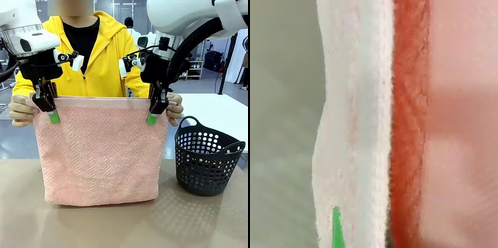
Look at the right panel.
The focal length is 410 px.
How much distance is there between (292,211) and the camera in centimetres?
51.2

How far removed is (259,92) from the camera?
47.1 centimetres

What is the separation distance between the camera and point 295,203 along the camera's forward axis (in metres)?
0.510

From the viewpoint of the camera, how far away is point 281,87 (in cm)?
47.5

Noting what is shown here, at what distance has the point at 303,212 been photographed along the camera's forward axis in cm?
51.4

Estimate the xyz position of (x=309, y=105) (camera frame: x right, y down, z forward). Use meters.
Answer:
(-0.078, -0.023, 0.486)

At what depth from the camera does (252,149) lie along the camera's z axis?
485 mm

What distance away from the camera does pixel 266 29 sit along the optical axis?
45.7 cm

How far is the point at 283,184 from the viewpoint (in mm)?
502

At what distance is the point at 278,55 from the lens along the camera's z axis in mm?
466
